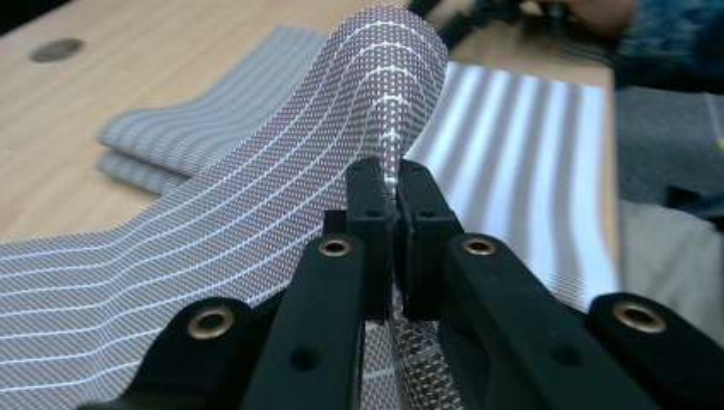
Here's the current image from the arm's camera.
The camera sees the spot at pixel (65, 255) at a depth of 0.21 m.
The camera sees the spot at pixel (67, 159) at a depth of 0.27 m.
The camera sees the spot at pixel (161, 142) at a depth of 0.23 m.
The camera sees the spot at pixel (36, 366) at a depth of 0.17 m.
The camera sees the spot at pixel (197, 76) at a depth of 0.33 m.
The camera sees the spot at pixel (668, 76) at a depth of 0.32 m.
